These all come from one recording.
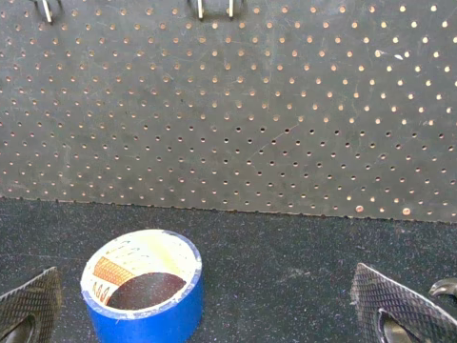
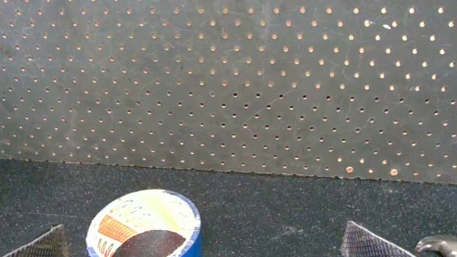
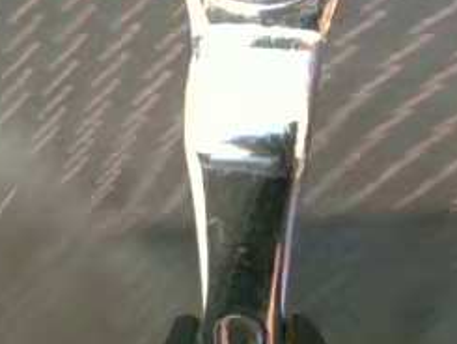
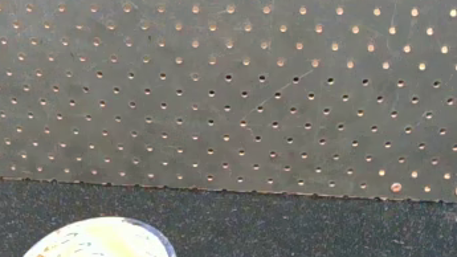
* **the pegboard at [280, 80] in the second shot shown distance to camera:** 32.7 centimetres
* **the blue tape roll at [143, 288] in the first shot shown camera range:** 27.6 centimetres
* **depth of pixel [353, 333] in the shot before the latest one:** 27.7 centimetres
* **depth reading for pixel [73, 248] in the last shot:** 25.8 centimetres
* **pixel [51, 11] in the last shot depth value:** 31.9 centimetres
